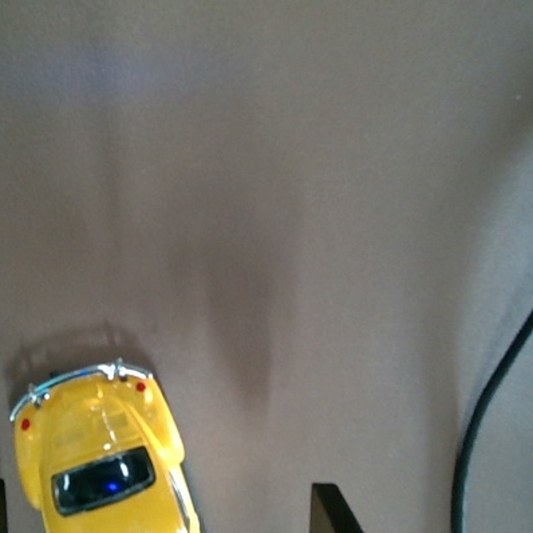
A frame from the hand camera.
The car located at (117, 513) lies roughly 3.5 centimetres from the fingertips.
